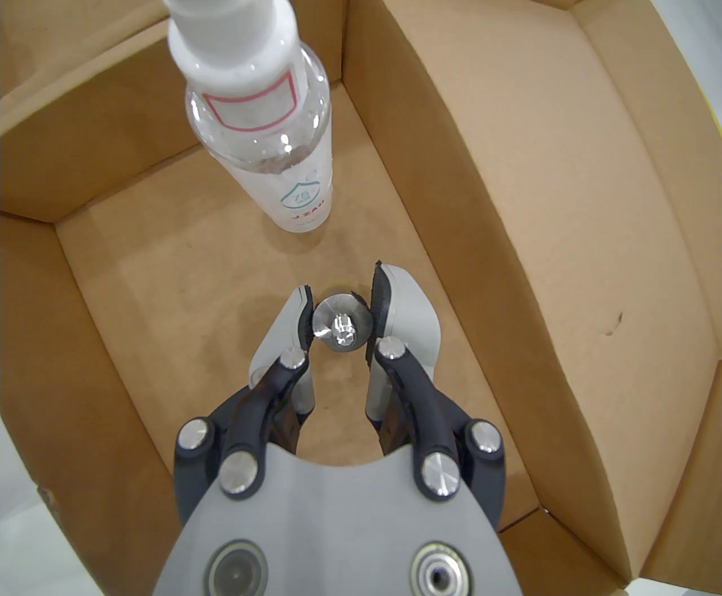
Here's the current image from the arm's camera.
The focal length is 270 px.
**what depth is the spot at <248, 406> at
A rough figure will do.**
72 mm

**What's the camera depth reading for the spot at <147, 192>? A rough figure will do.**
162 mm

**i need the depth for the spot at <500, 452>
A rough figure will do.**
66 mm

**What's the additional depth of the spot at <377, 189> compared with the spot at <105, 21>? A rough figure will do.**
74 mm

**How far back from the lens is the spot at <284, 193>? A rough figure will do.**
96 mm

